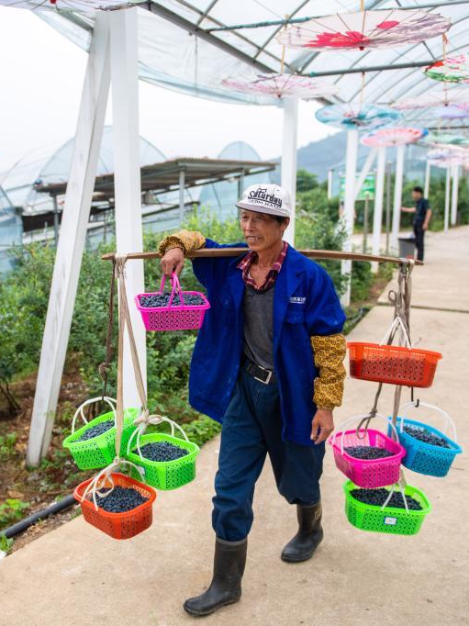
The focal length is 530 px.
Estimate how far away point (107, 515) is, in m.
2.277
